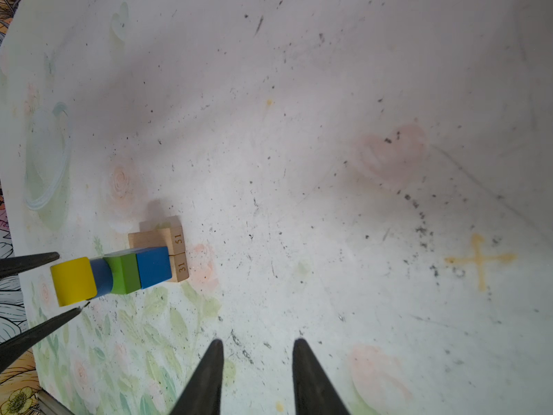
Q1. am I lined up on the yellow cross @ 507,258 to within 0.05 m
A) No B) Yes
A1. A) No

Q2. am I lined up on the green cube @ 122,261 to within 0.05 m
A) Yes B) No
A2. B) No

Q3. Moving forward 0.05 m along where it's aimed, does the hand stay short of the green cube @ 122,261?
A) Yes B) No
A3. A) Yes

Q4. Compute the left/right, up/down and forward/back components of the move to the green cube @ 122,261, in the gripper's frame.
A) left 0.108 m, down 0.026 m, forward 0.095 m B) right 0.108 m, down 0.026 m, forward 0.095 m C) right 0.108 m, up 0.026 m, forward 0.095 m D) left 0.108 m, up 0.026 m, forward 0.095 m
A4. A) left 0.108 m, down 0.026 m, forward 0.095 m

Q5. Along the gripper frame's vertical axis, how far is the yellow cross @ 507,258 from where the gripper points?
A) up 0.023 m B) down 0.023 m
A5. A) up 0.023 m

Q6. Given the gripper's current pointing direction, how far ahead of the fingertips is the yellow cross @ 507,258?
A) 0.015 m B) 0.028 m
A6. B) 0.028 m

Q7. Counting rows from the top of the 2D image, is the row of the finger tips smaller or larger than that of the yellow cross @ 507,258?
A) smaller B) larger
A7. B) larger

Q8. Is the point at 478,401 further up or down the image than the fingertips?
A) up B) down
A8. B) down

